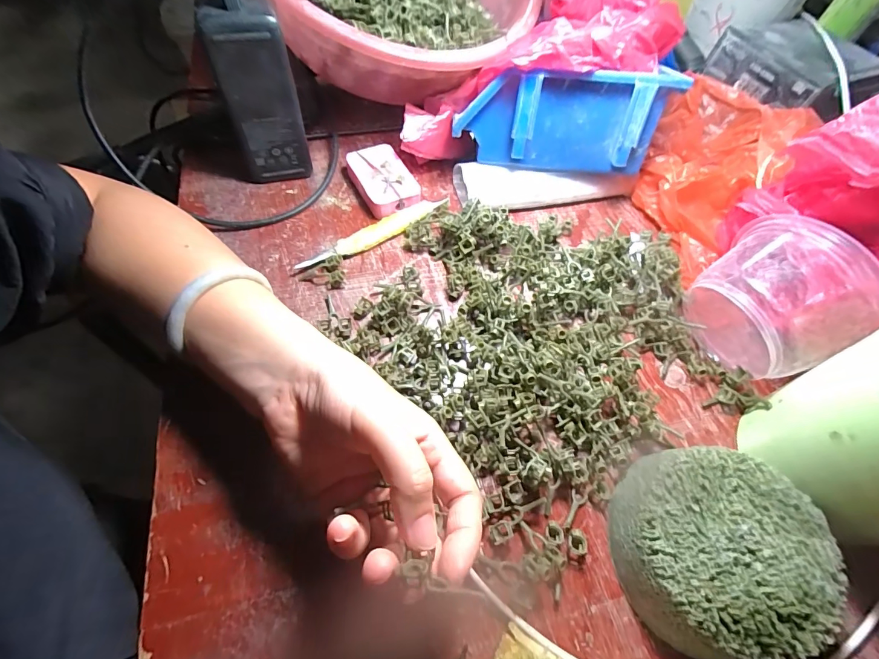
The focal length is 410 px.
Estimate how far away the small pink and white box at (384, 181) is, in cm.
37.1
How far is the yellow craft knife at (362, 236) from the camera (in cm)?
34.7
